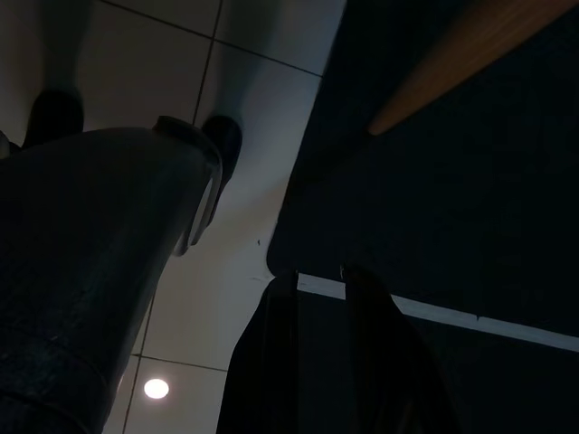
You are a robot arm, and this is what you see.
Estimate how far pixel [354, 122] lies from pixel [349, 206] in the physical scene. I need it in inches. roughly 5 inches
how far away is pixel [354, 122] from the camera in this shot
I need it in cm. About 54 centimetres from the camera.
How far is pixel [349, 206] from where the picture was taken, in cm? About 58 centimetres from the camera.
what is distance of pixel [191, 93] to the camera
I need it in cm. Pixel [191, 93] sits about 52 centimetres away.
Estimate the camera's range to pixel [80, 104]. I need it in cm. Maybe 51 centimetres.
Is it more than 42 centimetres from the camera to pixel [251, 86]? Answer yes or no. yes
